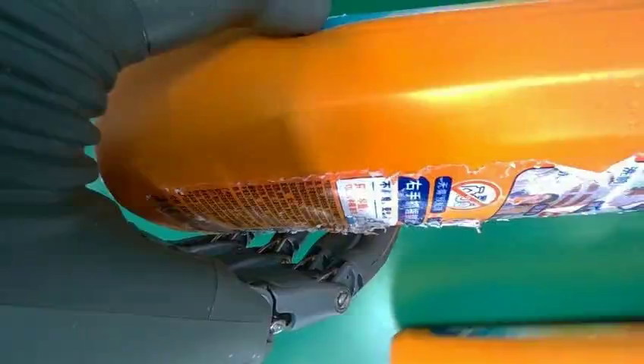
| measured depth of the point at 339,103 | 80 millimeters |
